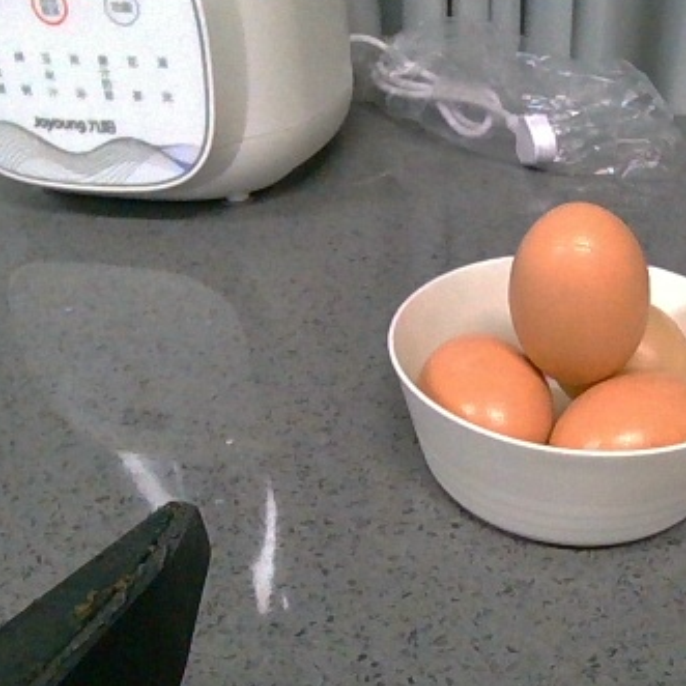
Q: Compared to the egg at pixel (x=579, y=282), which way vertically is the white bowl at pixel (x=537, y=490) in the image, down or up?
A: down
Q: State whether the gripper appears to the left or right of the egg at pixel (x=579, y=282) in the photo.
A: left
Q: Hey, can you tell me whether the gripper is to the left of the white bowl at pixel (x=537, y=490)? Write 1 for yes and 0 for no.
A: 1
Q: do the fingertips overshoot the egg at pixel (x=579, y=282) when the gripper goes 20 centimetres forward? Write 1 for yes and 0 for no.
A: 1
